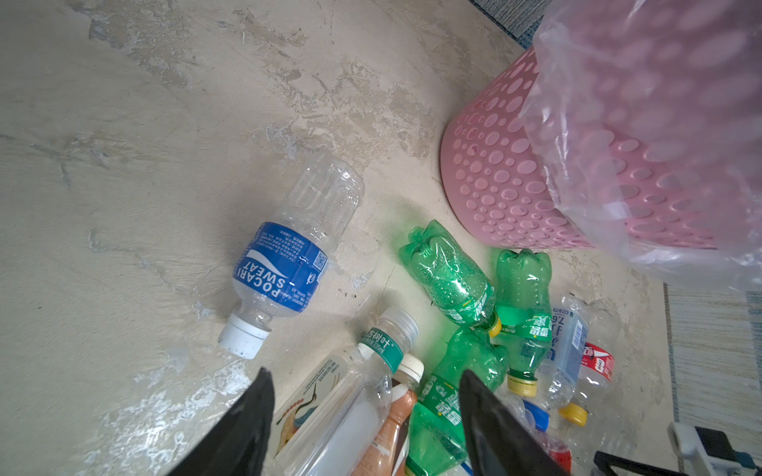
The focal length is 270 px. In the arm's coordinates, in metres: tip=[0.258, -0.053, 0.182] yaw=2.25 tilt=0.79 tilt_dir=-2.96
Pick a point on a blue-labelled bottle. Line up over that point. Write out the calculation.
Blue-labelled bottle: at (279, 270)
Where the gripper would land: (282, 326)
Gap right in the picture ≈ -0.015 m
Gap up in the picture ≈ 0.043 m
Picture right, in the arm's axes = (cos(yaw), sin(yaw)) = (cos(2.25), sin(2.25)) = (-0.628, 0.778)
Picture up, in the arm's axes = (-sin(yaw), cos(yaw)) = (-0.778, -0.628)
Move = gap right × picture right + gap up × picture up = -0.015 × (-0.628, 0.778) + 0.043 × (-0.778, -0.628) = (-0.024, -0.039) m
Target = tip + move = (0.258, -0.053) + (-0.024, -0.039) = (0.234, -0.092) m
Length of the move = √((-0.024)² + (-0.039)²) = 0.046 m
Lined up to begin with (within 0.02 m)? 0.046 ≥ 0.02, so no
